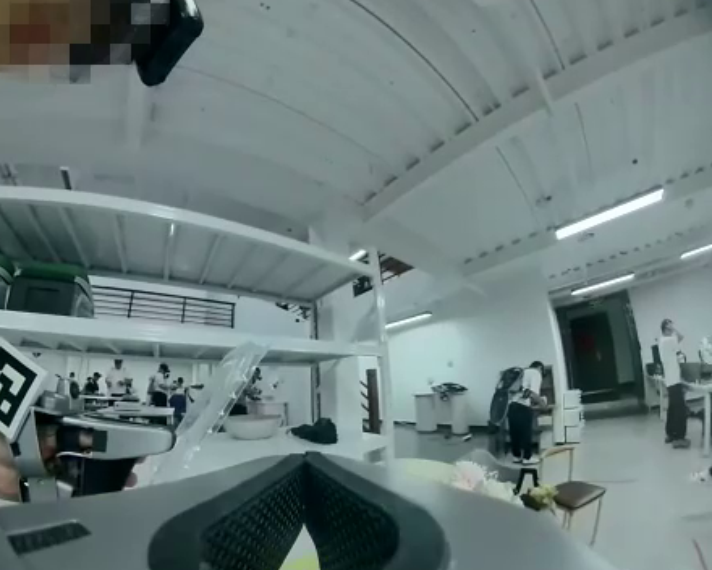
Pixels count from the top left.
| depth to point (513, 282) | 4.2 m |
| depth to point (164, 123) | 1.2 m |
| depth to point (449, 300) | 5.0 m |
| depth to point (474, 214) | 2.7 m |
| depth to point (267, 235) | 0.9 m |
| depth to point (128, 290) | 4.3 m |
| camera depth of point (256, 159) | 1.7 m |
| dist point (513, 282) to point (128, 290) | 8.1 m |
